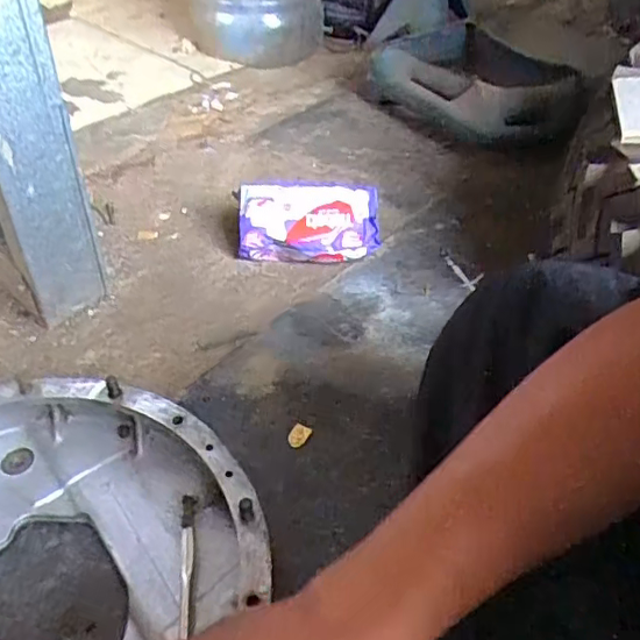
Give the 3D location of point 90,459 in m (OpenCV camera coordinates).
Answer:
(-0.192, 0.116, 0.555)

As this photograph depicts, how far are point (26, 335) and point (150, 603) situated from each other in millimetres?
313

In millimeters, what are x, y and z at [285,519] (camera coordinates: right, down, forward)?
(-28, 165, 551)

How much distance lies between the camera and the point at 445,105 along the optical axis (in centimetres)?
88.5

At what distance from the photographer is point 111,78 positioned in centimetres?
102.8

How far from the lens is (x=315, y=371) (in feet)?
2.113

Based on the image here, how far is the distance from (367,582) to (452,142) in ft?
2.349

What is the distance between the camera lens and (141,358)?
64.5 cm

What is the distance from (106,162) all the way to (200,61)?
30.5cm

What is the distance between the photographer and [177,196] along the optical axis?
32.52 inches

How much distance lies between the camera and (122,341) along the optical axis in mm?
661

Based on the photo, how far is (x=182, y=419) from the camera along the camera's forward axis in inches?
20.59

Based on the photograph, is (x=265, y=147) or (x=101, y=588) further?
(x=265, y=147)

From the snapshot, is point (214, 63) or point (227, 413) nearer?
point (227, 413)

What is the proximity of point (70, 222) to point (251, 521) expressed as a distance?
335 millimetres

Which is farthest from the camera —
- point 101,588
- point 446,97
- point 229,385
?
point 446,97

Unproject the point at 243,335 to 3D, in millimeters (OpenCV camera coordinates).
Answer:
(-78, 16, 682)

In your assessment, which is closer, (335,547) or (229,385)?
(335,547)

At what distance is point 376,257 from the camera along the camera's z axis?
76.0 centimetres

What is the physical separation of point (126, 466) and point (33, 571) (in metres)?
0.102

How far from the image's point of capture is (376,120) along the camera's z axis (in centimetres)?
96.3

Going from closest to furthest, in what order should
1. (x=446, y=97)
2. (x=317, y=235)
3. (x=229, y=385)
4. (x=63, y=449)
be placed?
(x=63, y=449)
(x=229, y=385)
(x=317, y=235)
(x=446, y=97)

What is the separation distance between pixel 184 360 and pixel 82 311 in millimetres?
120
